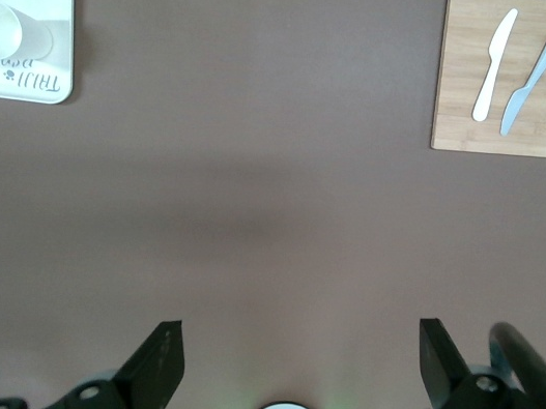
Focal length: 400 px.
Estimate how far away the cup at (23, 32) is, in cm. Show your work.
Physical size: about 6.2 cm
Edges: (23, 13), (23, 58)
Size in the image = 58 - 13 = 45 px
Depth = focal length * physical size / size in the image = 400 * 6.2 / 45 = 55.1 cm
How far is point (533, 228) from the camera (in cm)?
68.0
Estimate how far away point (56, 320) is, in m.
0.681
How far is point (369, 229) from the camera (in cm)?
67.1
